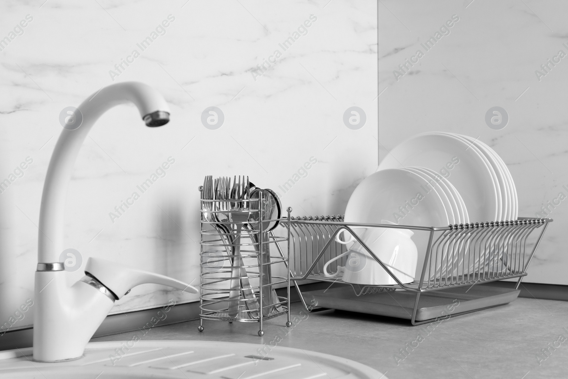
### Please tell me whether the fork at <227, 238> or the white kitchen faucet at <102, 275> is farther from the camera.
The fork.

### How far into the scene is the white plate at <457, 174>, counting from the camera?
134 centimetres.

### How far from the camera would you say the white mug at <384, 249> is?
118 centimetres.

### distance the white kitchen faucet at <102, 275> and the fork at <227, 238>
25 centimetres.

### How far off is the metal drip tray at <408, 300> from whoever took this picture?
127 centimetres.

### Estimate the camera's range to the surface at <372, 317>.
124 centimetres.

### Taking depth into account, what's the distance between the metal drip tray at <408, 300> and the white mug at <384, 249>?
14 centimetres.

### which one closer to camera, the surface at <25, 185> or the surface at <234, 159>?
The surface at <25, 185>.

